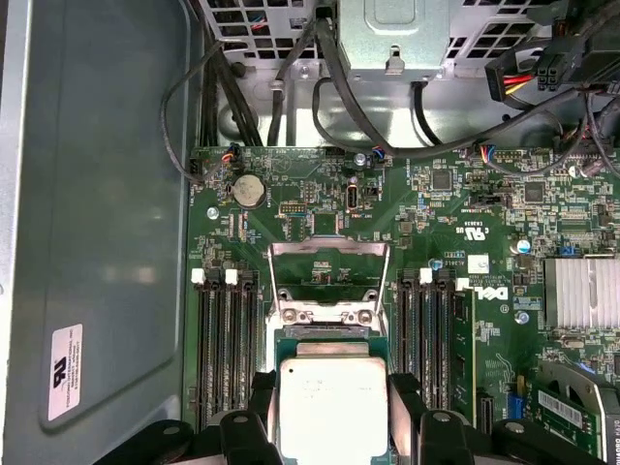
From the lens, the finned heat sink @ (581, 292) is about 22.7 cm away.
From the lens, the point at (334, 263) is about 24.2 cm away.
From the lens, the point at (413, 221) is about 24.2 cm away.
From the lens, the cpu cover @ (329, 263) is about 24.3 cm away.
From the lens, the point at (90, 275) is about 14.9 cm away.
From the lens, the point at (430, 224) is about 24.2 cm away.
